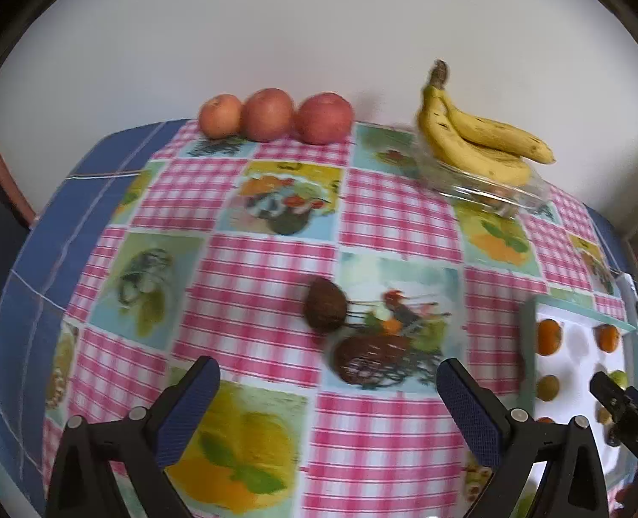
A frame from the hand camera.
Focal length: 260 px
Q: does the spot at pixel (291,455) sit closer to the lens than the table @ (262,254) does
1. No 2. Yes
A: 2
